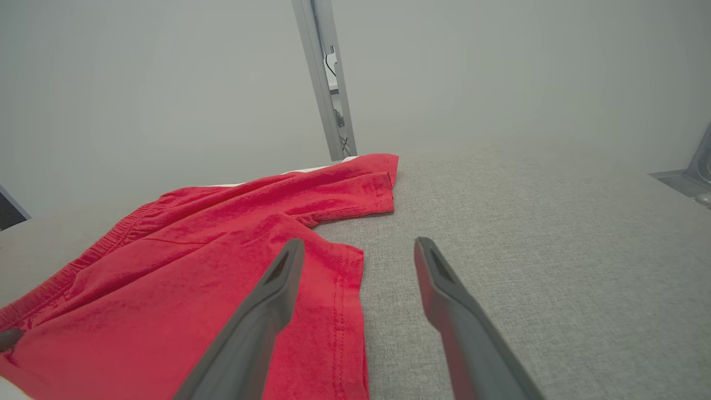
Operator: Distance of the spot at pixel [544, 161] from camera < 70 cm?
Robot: yes
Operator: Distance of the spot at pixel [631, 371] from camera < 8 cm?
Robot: no
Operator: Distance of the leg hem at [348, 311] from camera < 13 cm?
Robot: no
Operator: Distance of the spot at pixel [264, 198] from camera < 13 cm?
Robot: no
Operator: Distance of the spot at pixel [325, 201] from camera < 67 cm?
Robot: yes
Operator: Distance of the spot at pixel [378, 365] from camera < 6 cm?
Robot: no
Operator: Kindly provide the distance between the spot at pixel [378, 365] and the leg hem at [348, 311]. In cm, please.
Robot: About 3.6 cm apart.
